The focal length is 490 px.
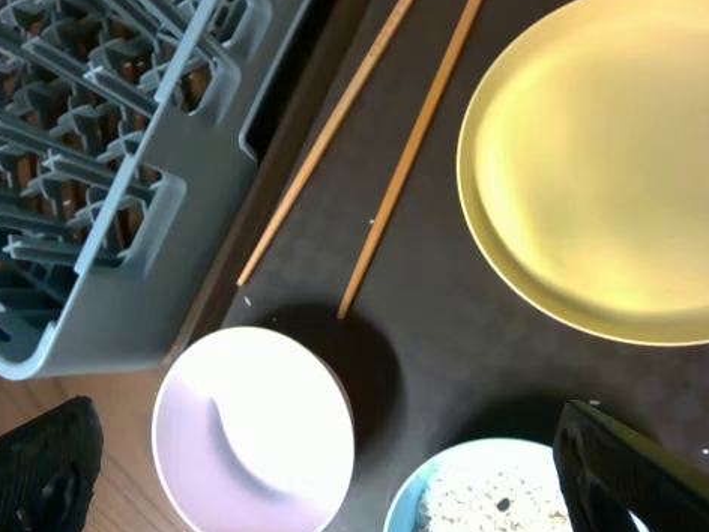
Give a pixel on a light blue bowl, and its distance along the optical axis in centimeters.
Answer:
(491, 499), 26.2 centimeters

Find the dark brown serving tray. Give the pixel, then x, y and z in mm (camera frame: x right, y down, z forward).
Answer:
[448,341], at (53, 43, 282)

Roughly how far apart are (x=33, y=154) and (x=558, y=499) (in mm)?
419

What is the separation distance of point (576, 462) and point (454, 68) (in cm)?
25.6

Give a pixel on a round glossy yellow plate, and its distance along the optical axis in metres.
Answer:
[640, 161], 0.266 metres

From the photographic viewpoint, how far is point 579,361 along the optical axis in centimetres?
26.5

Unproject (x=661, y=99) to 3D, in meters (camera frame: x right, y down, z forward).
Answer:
(0.161, -0.087, 0.265)

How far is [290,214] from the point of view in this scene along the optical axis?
31.1cm

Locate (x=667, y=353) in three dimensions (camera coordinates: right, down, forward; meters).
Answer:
(0.158, 0.044, 0.256)

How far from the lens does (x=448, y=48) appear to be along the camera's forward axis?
0.296 m

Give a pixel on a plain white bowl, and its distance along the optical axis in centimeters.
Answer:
(251, 432), 30.2 centimeters

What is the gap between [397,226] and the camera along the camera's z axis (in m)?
0.294

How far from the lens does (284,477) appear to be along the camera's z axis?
11.55 inches

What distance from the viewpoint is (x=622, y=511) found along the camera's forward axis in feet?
0.268

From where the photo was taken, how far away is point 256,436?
30.1 centimetres

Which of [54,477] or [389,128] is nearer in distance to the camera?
[54,477]

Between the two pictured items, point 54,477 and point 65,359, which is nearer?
point 54,477

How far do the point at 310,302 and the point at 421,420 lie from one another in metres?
0.095

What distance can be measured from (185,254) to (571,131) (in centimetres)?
23.2

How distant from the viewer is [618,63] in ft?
0.887

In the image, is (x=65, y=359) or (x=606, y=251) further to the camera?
(x=606, y=251)
